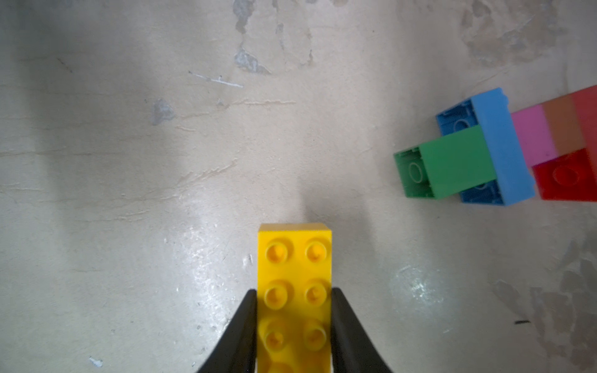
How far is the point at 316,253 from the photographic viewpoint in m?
0.088

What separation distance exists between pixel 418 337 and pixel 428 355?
14 millimetres

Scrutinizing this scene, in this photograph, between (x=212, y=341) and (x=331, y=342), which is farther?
(x=212, y=341)

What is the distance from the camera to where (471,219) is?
154 millimetres

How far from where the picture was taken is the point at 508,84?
158mm

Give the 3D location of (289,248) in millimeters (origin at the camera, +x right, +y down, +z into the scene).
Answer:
(-2, 25, 88)

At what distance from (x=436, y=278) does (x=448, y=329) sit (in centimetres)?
3.5

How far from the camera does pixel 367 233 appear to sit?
0.499 ft

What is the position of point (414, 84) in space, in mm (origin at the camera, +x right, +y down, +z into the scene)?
(89, -70, 156)

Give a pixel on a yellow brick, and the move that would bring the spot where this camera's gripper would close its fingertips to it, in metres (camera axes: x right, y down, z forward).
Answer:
(295, 259), offset (-0.001, -0.021, -0.007)

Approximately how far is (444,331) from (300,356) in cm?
13.1

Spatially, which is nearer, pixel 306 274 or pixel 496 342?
pixel 306 274

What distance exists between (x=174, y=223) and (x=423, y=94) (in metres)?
0.202

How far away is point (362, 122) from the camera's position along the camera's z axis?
154mm

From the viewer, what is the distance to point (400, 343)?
0.151 m

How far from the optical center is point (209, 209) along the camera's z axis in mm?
150

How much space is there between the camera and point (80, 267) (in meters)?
0.147
